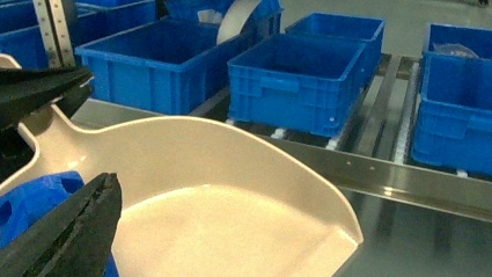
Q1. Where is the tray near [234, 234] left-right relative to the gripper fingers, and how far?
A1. left: 3.3 cm

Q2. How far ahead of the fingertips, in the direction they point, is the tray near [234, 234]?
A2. approx. 14.1 cm

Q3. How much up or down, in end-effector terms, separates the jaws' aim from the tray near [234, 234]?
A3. down: 16.9 cm

